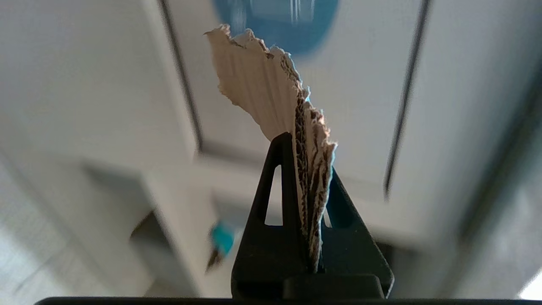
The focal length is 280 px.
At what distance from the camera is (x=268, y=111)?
131 mm

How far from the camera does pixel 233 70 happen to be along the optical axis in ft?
0.446

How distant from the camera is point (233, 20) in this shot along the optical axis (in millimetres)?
168

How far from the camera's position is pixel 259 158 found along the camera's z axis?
9.85 inches

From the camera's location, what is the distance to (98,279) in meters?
0.789

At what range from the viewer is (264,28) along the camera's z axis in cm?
16.4
